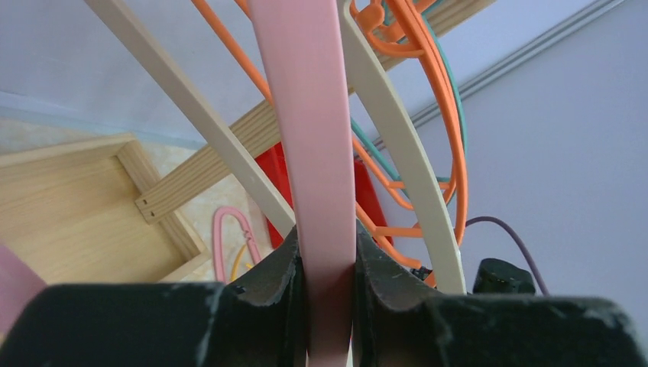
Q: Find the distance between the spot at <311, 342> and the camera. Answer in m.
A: 0.108 metres
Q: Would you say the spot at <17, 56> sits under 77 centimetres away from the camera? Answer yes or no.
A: yes
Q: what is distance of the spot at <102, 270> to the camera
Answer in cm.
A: 44.0 centimetres
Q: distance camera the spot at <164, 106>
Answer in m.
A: 0.587 metres
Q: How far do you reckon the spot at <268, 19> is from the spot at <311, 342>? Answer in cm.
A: 9.5 centimetres
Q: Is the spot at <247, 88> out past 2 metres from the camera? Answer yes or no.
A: no
